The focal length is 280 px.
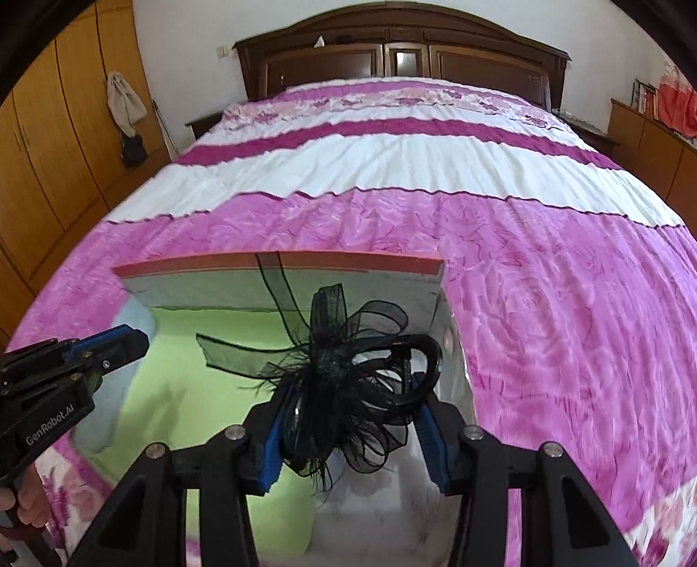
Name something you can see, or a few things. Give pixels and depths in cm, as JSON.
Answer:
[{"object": "black hair clip", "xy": [347, 375], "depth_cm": 10.6}]

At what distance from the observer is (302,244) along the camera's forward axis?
0.942 feet

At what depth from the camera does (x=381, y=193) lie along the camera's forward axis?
35.7 cm

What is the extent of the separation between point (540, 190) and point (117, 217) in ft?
2.763

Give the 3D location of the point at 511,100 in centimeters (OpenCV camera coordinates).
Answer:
(76.0, -89.1, 96.6)

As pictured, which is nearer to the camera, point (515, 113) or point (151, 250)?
point (151, 250)

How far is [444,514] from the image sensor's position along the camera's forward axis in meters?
0.114

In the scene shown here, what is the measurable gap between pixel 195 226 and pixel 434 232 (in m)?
0.322

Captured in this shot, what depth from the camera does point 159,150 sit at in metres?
1.697

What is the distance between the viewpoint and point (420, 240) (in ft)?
0.907

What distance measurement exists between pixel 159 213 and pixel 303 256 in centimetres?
45.8

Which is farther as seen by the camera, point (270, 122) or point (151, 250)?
point (270, 122)

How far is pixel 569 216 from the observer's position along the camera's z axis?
12.32 inches

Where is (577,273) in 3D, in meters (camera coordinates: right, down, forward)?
(0.240, -0.017, 0.225)

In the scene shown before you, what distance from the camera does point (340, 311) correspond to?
12.7 centimetres

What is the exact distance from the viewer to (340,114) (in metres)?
0.789

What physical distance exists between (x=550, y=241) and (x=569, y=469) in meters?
0.301

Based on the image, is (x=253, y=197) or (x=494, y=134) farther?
(x=494, y=134)
